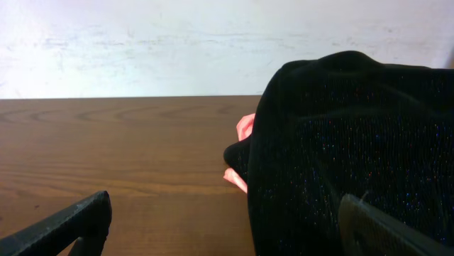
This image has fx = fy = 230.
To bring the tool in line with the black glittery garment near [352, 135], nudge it right.
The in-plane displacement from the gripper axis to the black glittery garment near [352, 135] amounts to 0.129m right and 0.034m down.
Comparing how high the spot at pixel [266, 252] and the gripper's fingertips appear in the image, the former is lower.
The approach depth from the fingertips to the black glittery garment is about 0.138m.
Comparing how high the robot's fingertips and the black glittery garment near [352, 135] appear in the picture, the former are lower.
